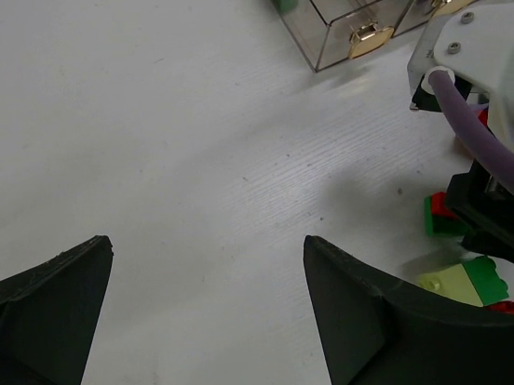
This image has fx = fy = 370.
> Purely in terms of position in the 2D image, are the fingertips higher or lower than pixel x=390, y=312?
Higher.
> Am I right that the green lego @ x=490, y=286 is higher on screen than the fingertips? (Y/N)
N.
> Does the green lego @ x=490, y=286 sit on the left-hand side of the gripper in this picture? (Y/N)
N.
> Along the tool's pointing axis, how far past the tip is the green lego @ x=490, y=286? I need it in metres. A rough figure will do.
~0.03 m.
